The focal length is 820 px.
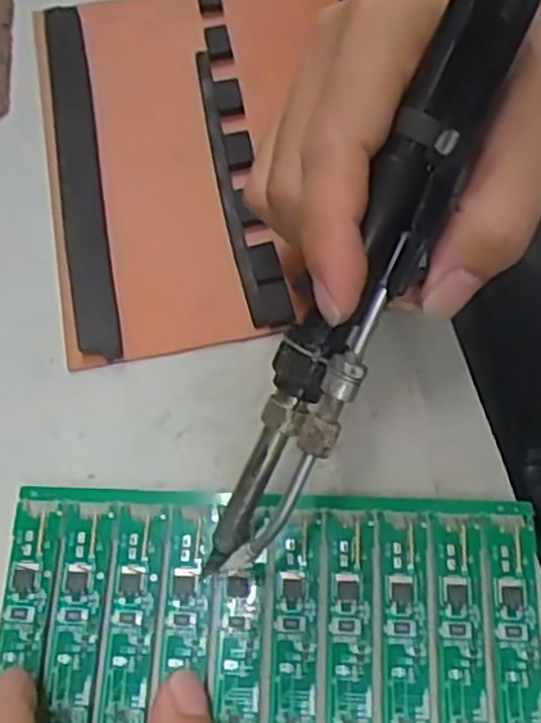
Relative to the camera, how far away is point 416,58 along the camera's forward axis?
220 mm

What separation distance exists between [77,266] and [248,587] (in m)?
0.130

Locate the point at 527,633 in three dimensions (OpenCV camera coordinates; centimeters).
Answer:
(7.8, 8.3, 24.5)

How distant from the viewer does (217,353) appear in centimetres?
29.6

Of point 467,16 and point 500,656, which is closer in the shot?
point 467,16

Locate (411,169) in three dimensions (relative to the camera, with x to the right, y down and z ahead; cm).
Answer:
(3.8, -5.2, 22.2)

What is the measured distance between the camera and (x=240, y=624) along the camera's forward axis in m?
0.250

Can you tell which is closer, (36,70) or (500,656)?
(500,656)

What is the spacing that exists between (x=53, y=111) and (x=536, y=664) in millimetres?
266

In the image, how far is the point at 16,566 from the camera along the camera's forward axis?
0.853ft

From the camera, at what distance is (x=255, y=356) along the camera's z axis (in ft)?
0.963

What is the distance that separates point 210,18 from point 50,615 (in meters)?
0.247

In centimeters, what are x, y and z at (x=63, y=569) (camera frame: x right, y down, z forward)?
(-6.5, 6.6, 25.9)

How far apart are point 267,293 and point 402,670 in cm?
13.6

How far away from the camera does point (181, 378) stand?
294 mm

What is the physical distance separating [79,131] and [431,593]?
0.218 meters

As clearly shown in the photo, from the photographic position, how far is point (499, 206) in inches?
8.80

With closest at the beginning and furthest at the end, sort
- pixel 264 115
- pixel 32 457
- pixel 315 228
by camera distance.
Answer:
pixel 315 228
pixel 32 457
pixel 264 115

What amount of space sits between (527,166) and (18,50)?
229 millimetres

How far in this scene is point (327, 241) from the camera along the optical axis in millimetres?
215

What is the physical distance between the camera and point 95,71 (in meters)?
0.344

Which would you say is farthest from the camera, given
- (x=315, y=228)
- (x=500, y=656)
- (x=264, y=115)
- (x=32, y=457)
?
(x=264, y=115)

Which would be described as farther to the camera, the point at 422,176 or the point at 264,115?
the point at 264,115
